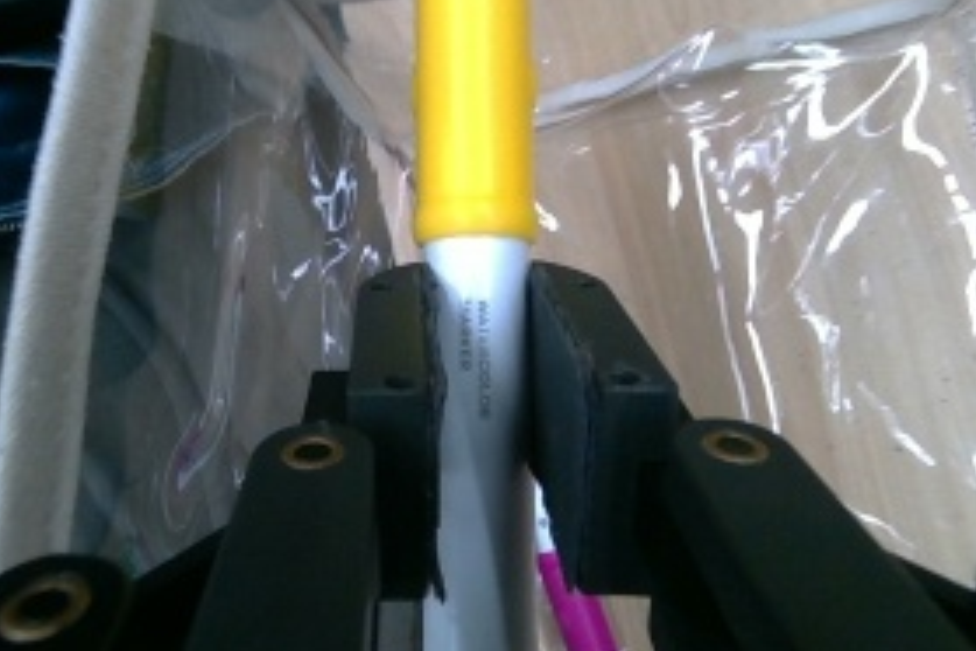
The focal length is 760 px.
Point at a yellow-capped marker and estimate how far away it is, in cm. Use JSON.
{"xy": [477, 71], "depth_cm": 11.1}
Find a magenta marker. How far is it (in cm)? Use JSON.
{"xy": [578, 635], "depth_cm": 24.6}
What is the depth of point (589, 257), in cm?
27.2
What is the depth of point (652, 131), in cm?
27.3
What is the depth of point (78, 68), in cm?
8.6
